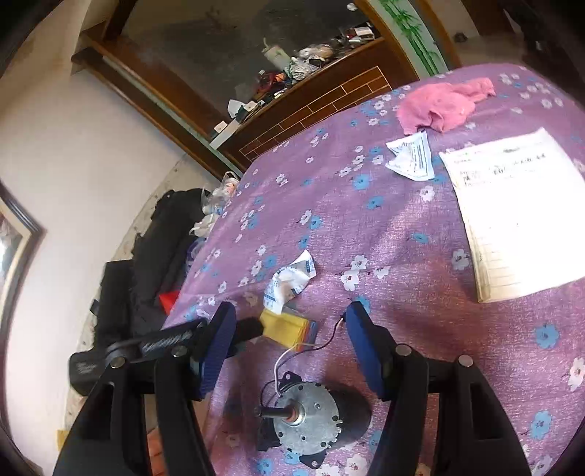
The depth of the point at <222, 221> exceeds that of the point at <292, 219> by 20.7 centimetres.
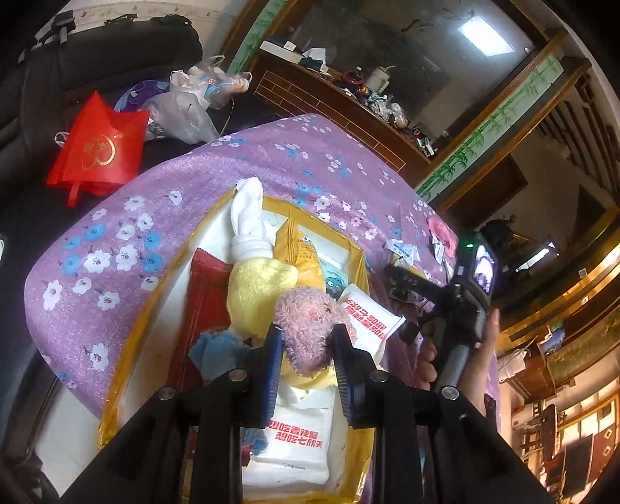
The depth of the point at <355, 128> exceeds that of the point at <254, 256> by 91.9 centimetres.
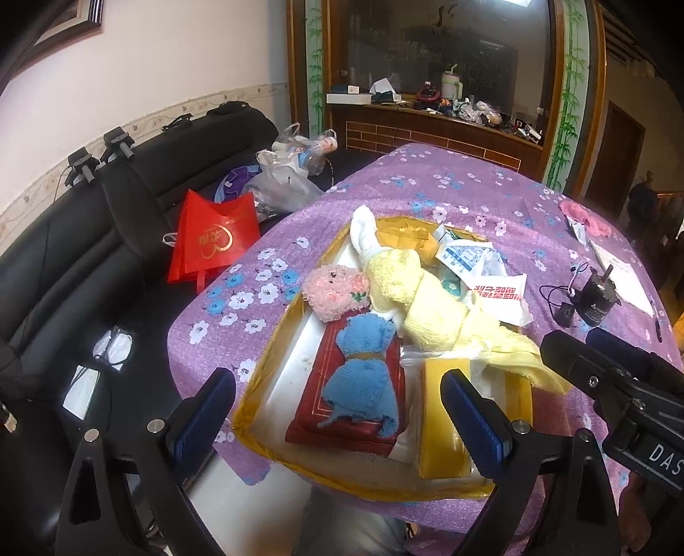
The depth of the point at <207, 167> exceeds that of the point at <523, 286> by 76.8 centimetres.
